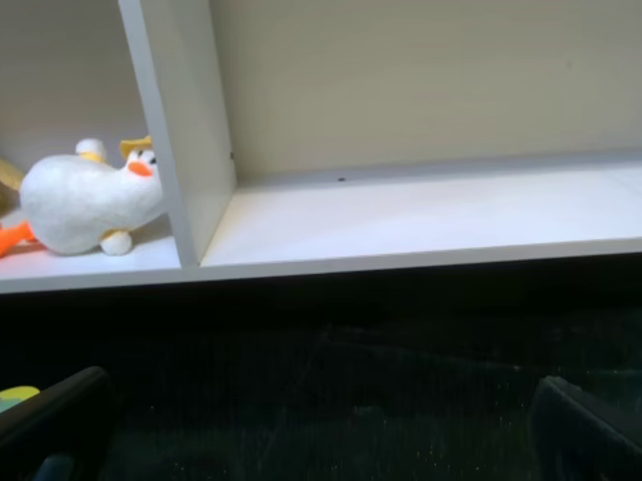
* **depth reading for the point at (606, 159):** 45.2 cm
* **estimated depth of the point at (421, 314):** 39.0 cm
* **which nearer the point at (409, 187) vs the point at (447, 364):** The point at (447, 364)
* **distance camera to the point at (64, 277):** 31.8 cm
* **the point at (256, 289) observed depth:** 45.0 cm
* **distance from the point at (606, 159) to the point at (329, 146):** 28.9 cm
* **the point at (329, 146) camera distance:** 47.5 cm
